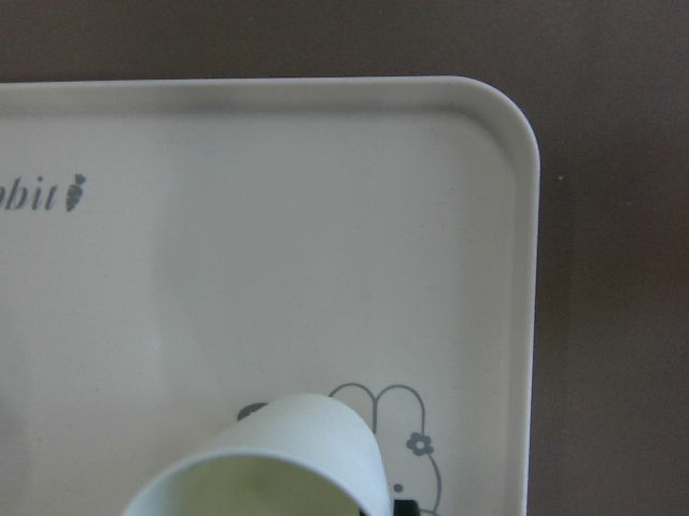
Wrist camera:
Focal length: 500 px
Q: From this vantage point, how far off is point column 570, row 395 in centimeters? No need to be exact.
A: roughly 20 cm
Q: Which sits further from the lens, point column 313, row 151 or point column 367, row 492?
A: point column 313, row 151
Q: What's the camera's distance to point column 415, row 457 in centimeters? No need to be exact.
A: roughly 21 cm
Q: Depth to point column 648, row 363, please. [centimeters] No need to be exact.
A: roughly 19 cm
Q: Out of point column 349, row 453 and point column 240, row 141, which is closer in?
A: point column 349, row 453
